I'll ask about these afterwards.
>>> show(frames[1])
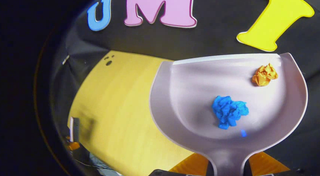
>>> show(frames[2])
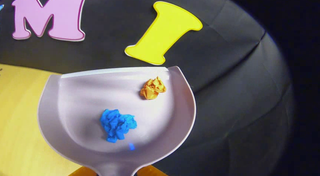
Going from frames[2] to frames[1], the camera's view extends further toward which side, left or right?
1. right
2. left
2.
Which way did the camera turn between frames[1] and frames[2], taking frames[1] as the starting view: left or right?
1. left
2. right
2.
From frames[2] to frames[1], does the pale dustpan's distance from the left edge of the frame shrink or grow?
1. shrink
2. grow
2.
